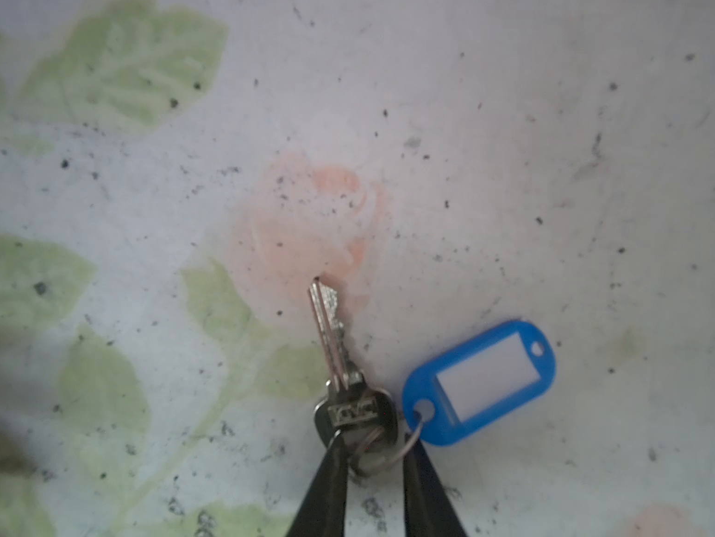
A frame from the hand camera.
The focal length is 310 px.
> Which way should you move, and how far in each direction, so you point directly at the blue-tagged key in centimeters? Round it.
Shift 4 centimeters right and 2 centimeters up.
> What is the depth value of the blue-tagged key in centimeters? Round it.
It's about 10 centimeters away.
